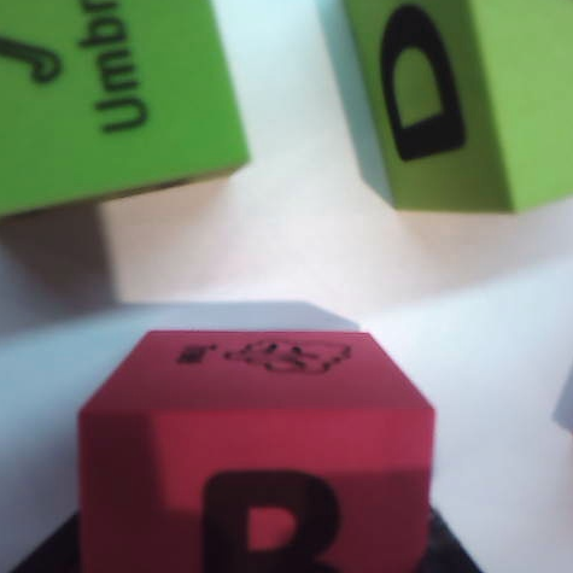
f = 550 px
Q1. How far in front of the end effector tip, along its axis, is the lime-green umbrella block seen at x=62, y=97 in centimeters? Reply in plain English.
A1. The approach-axis offset between the TCP and the lime-green umbrella block seen at x=62, y=97 is 0.6 cm.

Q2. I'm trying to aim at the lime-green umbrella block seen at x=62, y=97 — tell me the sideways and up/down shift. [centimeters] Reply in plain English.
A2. Lining the jaws up with the lime-green umbrella block seen at x=62, y=97 requires a translation of 2.2 cm left and 6.7 cm up.

